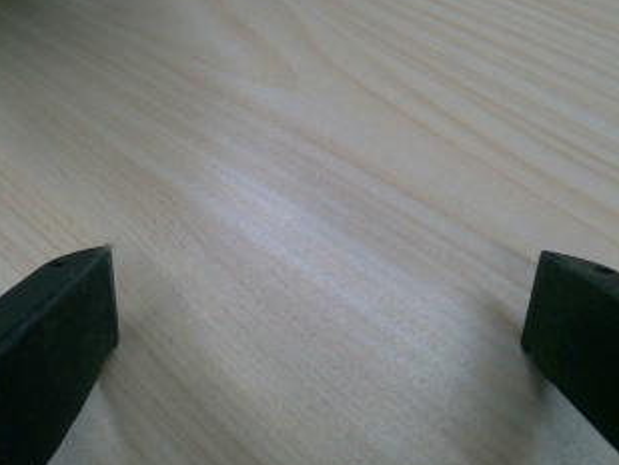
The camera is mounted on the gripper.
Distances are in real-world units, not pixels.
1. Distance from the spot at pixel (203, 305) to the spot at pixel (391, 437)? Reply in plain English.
Approximately 5.0 cm.
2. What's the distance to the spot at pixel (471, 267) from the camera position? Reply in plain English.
Approximately 11.0 cm.
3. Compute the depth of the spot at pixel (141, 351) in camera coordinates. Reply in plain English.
About 9.5 cm from the camera.
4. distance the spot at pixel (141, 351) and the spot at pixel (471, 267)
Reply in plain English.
8.1 cm
